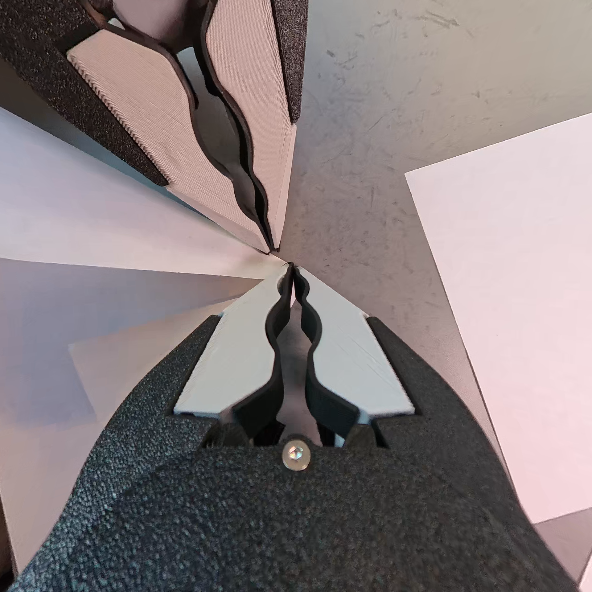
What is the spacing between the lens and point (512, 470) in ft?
0.472

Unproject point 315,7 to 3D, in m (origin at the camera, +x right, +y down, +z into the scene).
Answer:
(0.013, -0.186, 0.160)

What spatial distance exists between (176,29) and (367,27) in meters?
0.135

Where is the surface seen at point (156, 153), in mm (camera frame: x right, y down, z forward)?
(-51, -52, 91)

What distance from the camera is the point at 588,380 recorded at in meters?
0.145

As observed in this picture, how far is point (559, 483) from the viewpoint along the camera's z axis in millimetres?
142

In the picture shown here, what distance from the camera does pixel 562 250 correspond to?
14.9 centimetres

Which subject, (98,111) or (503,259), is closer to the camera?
(98,111)

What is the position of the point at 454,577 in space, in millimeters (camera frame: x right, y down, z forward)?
(24, 43, 38)

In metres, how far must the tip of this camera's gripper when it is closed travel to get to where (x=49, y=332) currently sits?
0.160

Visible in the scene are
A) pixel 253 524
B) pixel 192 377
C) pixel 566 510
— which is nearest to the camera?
pixel 253 524

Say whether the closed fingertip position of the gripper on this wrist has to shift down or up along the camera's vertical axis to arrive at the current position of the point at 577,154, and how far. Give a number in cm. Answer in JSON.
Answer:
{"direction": "up", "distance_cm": 7.2}

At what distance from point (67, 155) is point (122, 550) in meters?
0.203

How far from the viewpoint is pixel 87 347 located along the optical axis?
15.6 cm

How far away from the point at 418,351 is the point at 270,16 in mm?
164

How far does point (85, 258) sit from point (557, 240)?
28.3cm

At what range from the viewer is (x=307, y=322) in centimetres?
10.5

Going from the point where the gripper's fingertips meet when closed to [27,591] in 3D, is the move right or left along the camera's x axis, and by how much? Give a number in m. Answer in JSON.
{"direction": "left", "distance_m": 0.042}

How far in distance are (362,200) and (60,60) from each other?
0.449 feet

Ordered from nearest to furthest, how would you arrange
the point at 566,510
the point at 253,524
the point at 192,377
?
the point at 253,524 < the point at 192,377 < the point at 566,510

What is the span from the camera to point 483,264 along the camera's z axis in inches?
5.91

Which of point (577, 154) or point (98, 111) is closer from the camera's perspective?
point (98, 111)

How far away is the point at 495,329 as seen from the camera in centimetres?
14.8

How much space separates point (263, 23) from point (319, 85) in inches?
3.67

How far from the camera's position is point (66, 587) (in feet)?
0.120

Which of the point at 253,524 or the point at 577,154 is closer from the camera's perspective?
the point at 253,524

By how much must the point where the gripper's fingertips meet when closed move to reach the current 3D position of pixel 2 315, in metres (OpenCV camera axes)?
(-0.187, 0.027, 0.005)
